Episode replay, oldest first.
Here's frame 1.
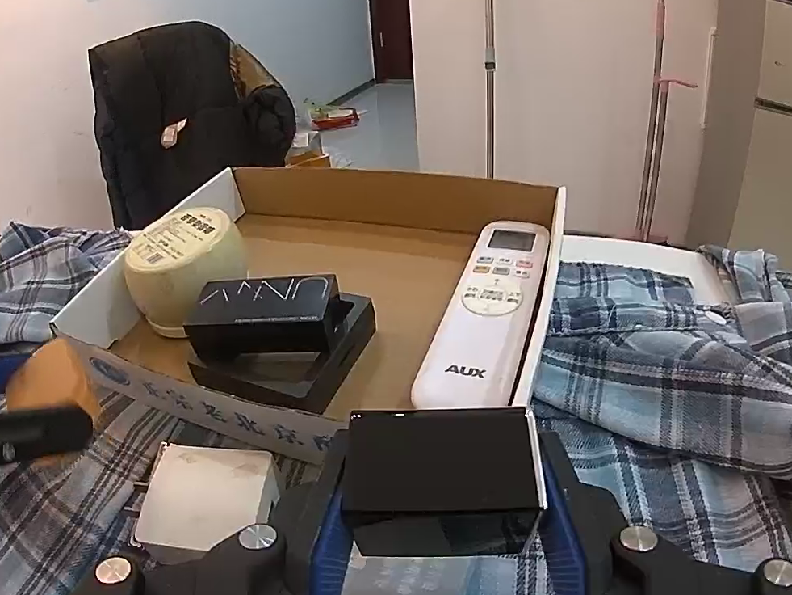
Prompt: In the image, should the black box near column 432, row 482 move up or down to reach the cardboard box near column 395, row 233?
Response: Up.

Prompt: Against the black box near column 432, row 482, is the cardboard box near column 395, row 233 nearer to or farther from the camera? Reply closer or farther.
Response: Farther.

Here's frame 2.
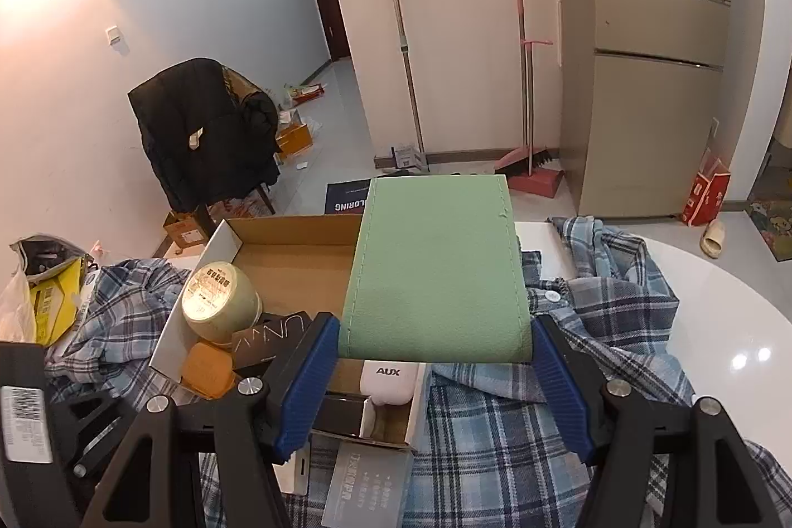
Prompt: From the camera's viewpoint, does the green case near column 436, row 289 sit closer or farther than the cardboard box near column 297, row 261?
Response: Closer.

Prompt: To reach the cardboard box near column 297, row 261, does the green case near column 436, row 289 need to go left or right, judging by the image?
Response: Left.

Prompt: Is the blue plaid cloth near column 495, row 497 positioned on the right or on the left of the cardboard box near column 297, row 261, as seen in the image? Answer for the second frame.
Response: Right.

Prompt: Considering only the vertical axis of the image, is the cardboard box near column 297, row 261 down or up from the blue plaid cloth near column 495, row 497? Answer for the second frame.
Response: Up.

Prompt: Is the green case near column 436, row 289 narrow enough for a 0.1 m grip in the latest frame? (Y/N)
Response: Y.

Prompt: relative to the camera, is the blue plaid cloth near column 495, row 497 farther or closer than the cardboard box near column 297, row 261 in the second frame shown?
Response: Closer.

